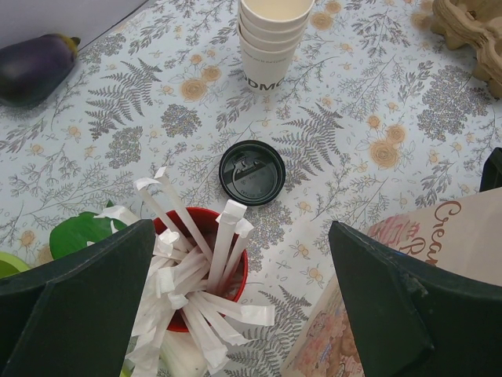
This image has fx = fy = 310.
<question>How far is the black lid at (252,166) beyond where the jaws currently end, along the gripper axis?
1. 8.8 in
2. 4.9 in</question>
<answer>1.</answer>
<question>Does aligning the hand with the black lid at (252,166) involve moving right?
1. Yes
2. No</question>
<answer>1.</answer>
